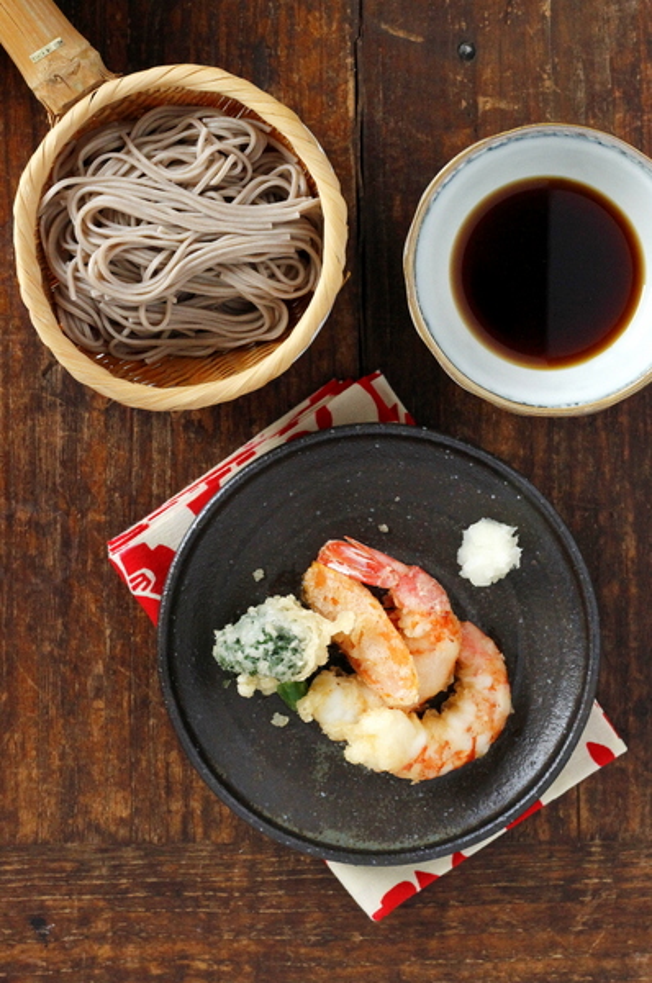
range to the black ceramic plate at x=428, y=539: 71.9cm.
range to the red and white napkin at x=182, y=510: 71.9cm.
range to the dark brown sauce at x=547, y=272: 69.4cm.
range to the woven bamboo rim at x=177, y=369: 68.6cm.
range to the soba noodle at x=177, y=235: 65.9cm.
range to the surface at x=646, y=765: 75.1cm.
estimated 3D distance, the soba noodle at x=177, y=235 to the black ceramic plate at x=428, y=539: 19.5cm.
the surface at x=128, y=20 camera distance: 71.7cm.
